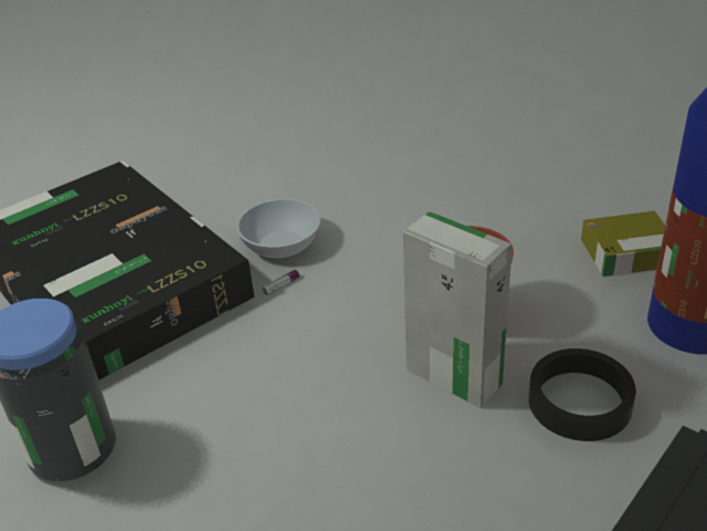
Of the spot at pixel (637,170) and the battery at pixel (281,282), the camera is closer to the battery at pixel (281,282).
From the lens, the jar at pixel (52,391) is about 697 mm away.
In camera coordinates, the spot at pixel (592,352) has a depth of 820 mm.
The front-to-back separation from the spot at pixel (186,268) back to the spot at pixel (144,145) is 315 mm.
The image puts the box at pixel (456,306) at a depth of 753 mm.
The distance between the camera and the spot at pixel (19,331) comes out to 696 mm.
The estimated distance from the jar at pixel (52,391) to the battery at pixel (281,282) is 313 mm.
